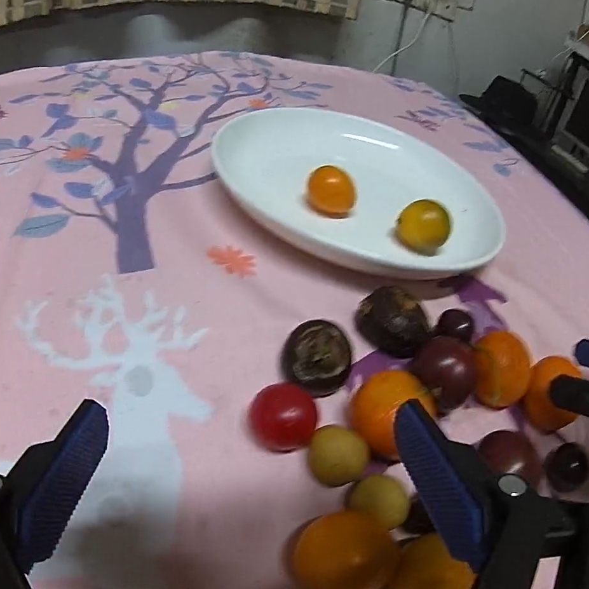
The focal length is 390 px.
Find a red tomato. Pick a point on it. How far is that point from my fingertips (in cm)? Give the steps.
Where the fingertips would meet: pixel (249, 402), depth: about 13.1 cm
Red tomato: pixel (281, 414), depth: about 15.7 cm
Forward = object depth - fingertip depth = 15.7 - 13.1 = 2.6 cm
Right of the fingertips: about 1.3 cm
Down from the fingertips: about 1.2 cm
Total distance = sqrt(forward^2 + right^2 + down^2) = sqrt(2.6^2 + 1.3^2 + 1.2^2) = 3.1 cm
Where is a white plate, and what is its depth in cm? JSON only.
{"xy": [267, 153], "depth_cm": 34.1}
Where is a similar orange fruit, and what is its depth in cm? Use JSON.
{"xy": [542, 414], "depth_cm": 17.5}
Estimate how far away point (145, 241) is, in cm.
25.0
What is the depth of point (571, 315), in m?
0.26
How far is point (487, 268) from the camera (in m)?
0.28
